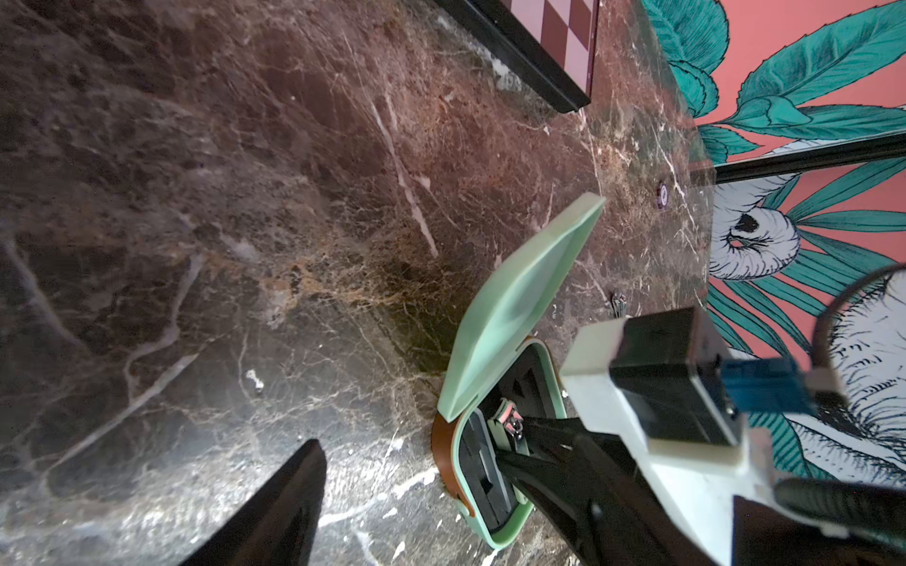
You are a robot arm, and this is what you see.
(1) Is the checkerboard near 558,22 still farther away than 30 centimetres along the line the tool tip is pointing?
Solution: no
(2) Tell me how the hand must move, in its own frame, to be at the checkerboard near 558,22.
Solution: 8.0 centimetres to the right, then 13.6 centimetres up, then 21.2 centimetres forward
